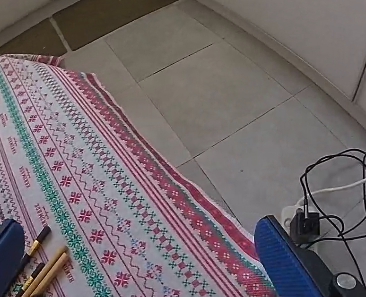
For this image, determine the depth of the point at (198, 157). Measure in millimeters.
approximately 636 mm
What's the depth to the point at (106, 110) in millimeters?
approximately 406 mm
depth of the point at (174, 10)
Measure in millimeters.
approximately 977 mm
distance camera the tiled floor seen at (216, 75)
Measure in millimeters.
approximately 761 mm
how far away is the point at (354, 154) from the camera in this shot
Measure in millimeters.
approximately 570 mm
